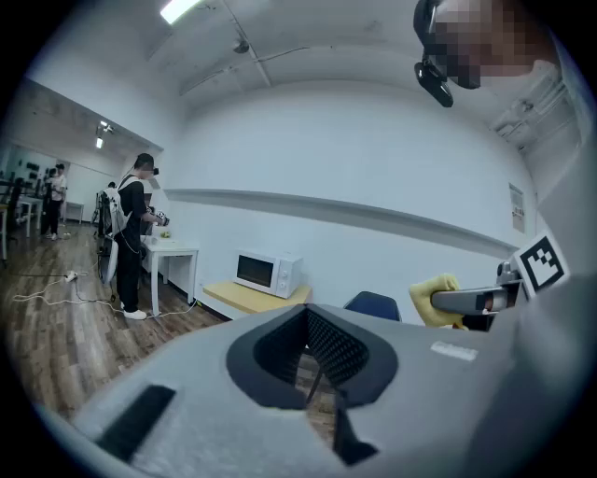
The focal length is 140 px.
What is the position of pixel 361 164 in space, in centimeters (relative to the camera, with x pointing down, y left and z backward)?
(-61.8, -51.6, -106.3)

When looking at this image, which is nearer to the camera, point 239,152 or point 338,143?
point 338,143

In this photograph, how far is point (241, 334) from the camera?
0.208 ft

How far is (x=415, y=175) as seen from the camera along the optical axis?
3.106ft

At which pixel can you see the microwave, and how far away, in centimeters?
(268,273), 88.1 centimeters

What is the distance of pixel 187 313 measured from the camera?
4.337 feet

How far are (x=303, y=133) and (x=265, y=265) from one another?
1276 mm

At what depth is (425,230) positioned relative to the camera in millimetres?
1030

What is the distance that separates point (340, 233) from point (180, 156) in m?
2.717

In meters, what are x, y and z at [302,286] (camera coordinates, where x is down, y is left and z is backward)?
(0.420, -0.018, -1.176)

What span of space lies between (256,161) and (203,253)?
50.19 inches

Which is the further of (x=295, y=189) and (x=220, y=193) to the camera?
(x=220, y=193)

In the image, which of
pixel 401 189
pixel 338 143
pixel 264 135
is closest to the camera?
pixel 401 189

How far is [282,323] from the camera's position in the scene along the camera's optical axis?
3.11 inches

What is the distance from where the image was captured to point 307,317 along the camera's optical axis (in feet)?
0.327

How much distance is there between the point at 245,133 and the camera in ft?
4.548

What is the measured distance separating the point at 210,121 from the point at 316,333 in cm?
281.7

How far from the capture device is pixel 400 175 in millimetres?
980

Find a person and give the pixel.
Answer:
[134, 232]
